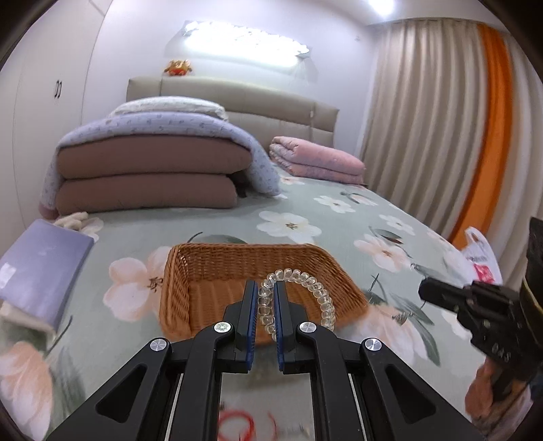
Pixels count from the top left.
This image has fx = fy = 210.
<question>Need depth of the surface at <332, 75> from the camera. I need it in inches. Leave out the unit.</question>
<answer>65.2</answer>
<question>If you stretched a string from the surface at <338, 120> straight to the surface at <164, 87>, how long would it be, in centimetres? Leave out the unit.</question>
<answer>174.6</answer>
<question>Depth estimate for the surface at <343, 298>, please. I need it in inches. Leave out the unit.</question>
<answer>12.8</answer>
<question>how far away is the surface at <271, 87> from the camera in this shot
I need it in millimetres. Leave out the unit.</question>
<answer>1595</answer>
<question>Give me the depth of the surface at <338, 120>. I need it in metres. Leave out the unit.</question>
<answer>1.953</answer>
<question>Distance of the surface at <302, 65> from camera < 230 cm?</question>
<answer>Yes</answer>
